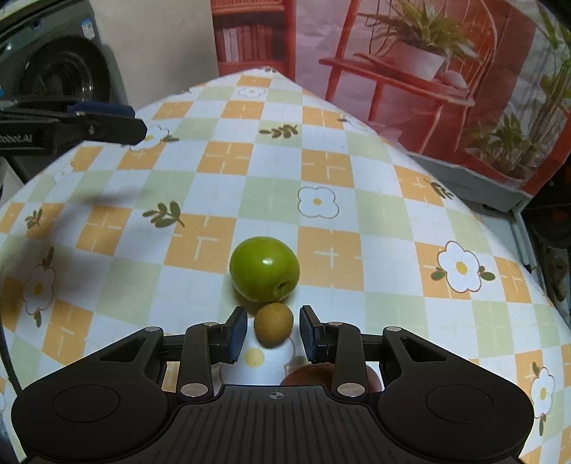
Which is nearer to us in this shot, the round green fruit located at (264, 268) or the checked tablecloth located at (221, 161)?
round green fruit

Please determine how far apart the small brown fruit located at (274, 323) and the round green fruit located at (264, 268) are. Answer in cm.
3.5

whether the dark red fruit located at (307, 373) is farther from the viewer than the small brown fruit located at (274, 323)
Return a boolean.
False

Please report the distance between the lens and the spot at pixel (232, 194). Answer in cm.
24.8

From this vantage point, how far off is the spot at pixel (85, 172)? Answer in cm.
27.3

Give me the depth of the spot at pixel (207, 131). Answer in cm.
30.3

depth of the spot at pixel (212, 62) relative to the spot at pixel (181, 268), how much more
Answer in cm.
61.3

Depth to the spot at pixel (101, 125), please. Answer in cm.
12.5

